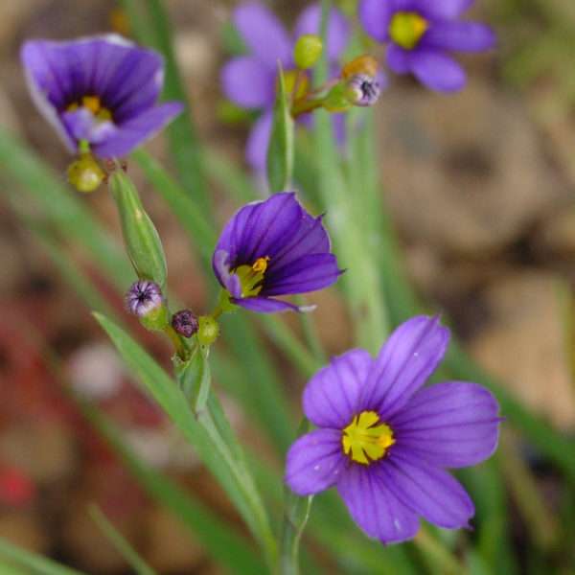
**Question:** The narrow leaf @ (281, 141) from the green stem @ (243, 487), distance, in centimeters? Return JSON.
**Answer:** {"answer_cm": 3.6}

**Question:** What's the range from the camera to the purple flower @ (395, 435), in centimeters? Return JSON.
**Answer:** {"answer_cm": 14.3}

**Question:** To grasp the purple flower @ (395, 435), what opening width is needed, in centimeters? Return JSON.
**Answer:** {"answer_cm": 2.1}

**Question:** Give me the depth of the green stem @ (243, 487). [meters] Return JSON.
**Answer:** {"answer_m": 0.150}

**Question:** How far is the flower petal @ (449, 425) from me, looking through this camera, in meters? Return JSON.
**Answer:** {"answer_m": 0.138}

